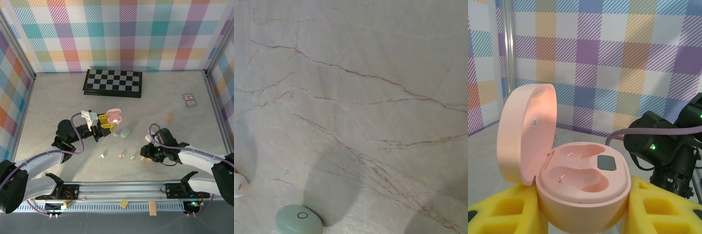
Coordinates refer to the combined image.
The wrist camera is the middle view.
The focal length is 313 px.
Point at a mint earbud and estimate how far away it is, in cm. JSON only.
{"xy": [299, 223], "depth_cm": 11.9}
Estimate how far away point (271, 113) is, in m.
0.125
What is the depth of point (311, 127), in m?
0.111
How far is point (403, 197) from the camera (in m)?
0.092
